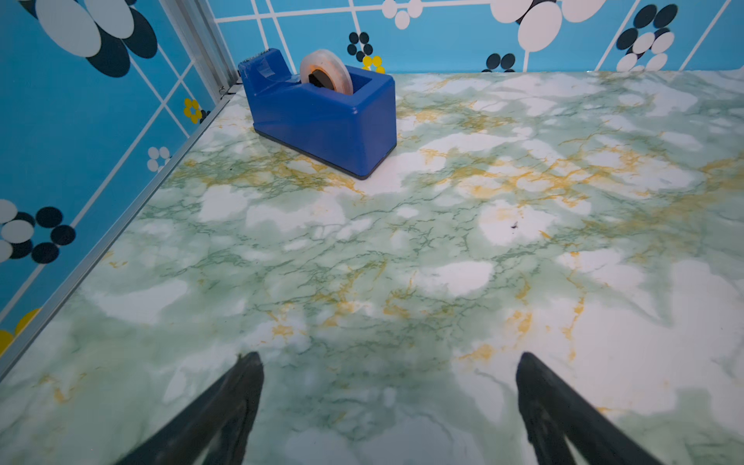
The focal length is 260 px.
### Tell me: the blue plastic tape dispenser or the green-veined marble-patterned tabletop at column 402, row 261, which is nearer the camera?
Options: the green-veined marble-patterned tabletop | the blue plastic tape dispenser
the green-veined marble-patterned tabletop

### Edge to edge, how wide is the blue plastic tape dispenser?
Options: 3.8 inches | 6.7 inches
3.8 inches

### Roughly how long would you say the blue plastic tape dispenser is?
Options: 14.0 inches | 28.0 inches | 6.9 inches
6.9 inches

